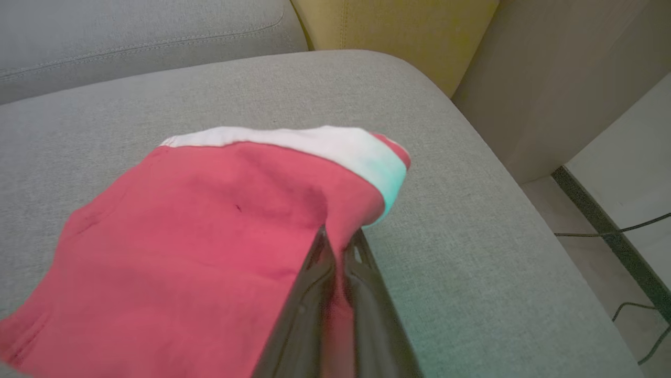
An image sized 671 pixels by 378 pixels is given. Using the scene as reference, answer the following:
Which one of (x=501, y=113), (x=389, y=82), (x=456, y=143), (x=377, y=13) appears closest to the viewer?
(x=456, y=143)

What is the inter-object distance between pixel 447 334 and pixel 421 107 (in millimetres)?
221

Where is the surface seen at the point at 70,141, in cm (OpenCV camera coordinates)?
(-22.5, -5.8, 20.8)

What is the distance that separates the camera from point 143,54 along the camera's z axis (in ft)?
1.184

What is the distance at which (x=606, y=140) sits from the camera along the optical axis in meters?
0.589

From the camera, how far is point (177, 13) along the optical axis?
1.237 ft

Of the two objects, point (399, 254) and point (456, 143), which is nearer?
point (399, 254)

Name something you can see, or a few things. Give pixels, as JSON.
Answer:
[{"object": "red cloth", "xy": [209, 247]}, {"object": "cable", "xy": [649, 222]}]

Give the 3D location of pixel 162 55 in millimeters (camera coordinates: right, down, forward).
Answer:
(-255, -227, 368)

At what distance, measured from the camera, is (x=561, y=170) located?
703 millimetres

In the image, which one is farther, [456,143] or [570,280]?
[456,143]

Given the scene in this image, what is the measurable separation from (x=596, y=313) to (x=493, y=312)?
77mm

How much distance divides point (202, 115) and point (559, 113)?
1.954ft

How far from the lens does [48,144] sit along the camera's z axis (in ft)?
0.676

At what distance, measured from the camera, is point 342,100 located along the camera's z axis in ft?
0.859

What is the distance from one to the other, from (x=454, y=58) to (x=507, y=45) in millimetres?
91

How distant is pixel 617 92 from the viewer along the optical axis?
0.454m

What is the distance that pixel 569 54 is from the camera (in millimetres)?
383
